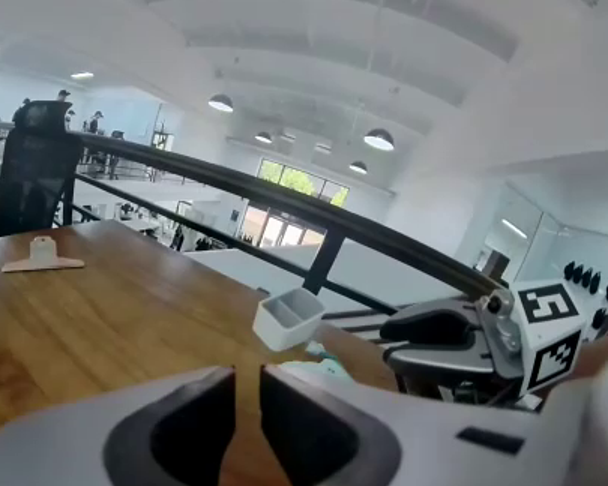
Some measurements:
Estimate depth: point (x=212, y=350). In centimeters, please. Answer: Roughly 34.2 cm
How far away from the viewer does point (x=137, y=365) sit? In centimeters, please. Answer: Roughly 23.9 cm
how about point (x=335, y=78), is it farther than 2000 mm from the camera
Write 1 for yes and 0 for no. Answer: 1
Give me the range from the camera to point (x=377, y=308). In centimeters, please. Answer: Roughly 75.7 cm
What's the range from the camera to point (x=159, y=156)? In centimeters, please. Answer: Roughly 69.5 cm
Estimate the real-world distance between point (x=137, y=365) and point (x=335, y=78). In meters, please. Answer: Roughly 5.242 m
